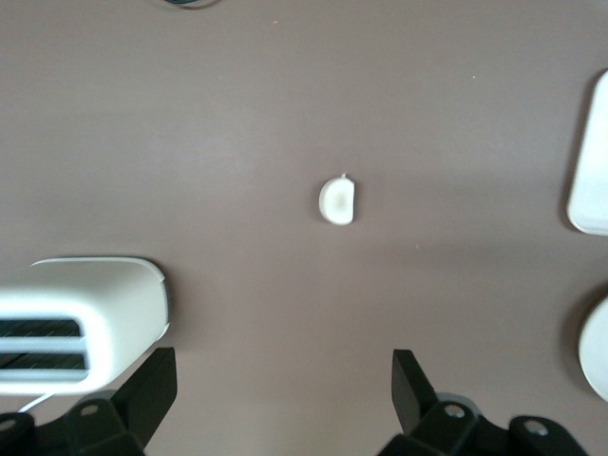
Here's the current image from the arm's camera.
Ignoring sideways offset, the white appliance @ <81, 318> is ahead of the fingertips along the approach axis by 25cm.
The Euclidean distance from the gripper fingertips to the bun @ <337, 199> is 37cm.
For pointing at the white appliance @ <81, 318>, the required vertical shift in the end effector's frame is down.
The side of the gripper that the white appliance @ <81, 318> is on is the left.
